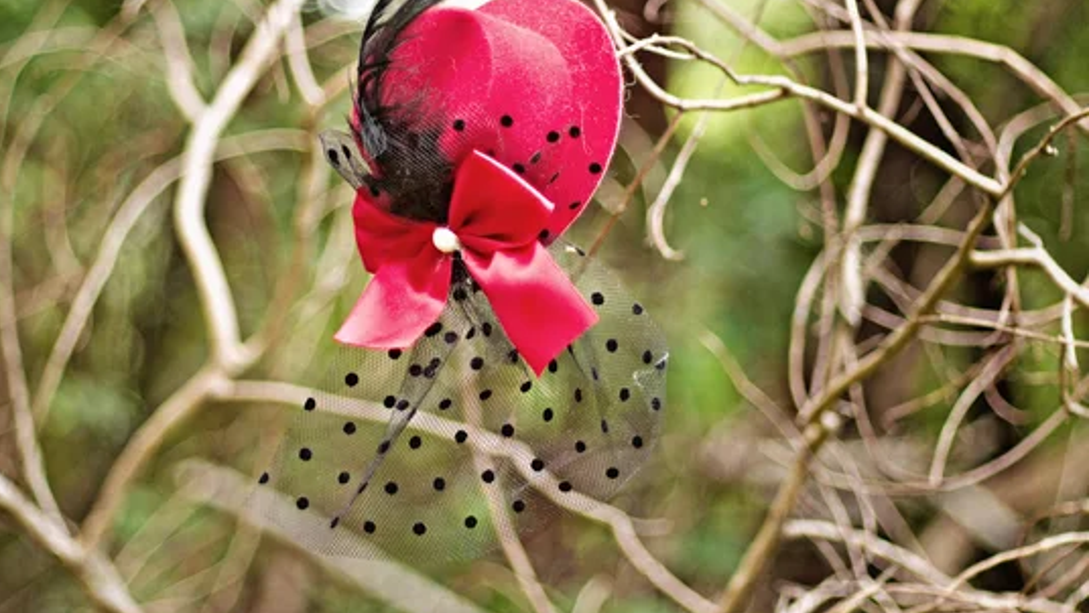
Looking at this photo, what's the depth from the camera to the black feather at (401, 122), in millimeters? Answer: The black feather at (401, 122) sits about 813 millimeters away.
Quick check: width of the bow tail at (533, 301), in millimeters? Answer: Approximately 35 millimeters.
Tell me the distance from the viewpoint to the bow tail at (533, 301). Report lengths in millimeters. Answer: About 786 millimeters.
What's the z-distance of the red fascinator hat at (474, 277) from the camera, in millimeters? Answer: 797 millimeters from the camera.
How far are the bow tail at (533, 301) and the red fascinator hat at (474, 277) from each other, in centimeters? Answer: roughly 2.9 centimeters
